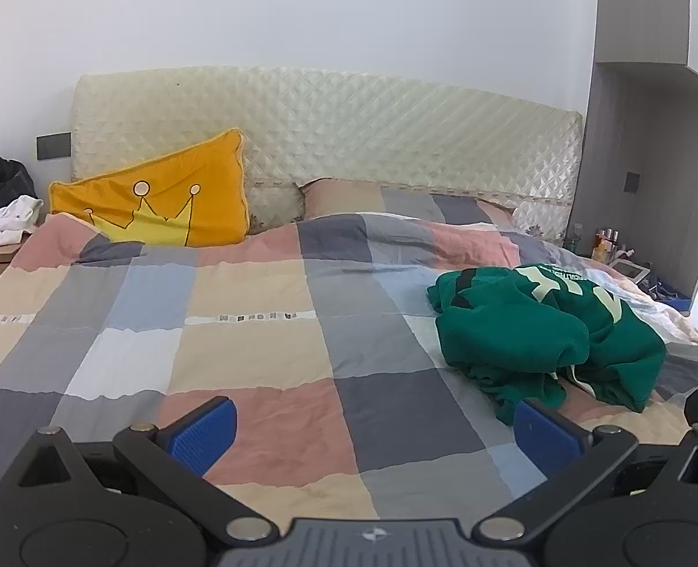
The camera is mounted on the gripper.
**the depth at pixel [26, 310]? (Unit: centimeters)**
70.4cm

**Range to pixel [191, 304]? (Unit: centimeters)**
80.5cm

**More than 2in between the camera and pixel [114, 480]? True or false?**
true

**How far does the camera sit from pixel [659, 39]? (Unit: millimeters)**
989mm

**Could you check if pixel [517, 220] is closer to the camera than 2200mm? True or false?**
true

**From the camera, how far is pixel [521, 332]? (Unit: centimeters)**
58.0cm

